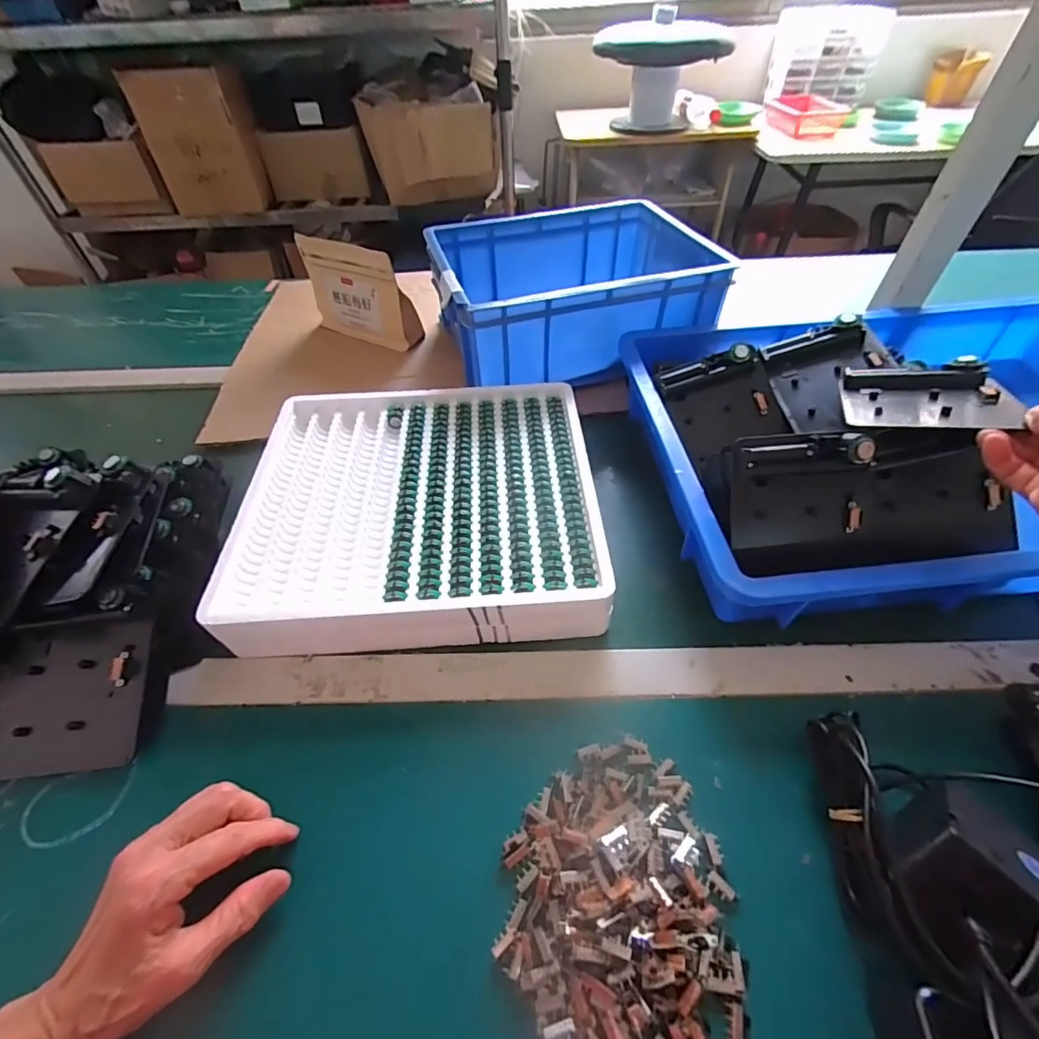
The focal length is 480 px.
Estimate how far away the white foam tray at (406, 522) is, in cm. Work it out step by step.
Edge pixels: (198, 604), (615, 585)
Actual size ≈ 40.2 cm
Size in the image = √((615 - 198)² + (604 - 585)²) = 417 px
Depth = focal length · actual size / size in the image = 480 · 40.2 / 417 = 46.3 cm
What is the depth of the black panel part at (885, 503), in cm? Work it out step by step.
Edge pixels: (719, 523), (1010, 496)
Actual size ≈ 22.3 cm
Size in the image = √((1010 - 719)² + (523 - 496)²) = 292 px
Depth = focal length · actual size / size in the image = 480 · 22.3 / 292 = 36.7 cm
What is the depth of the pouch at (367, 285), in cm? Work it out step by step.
Edge pixels: (295, 234), (423, 337)
Actual size ≈ 23.0 cm
Size in the image = √((423 - 295)² + (337 - 234)²) = 164 px
Depth = focal length · actual size / size in the image = 480 · 23.0 / 164 = 67.3 cm
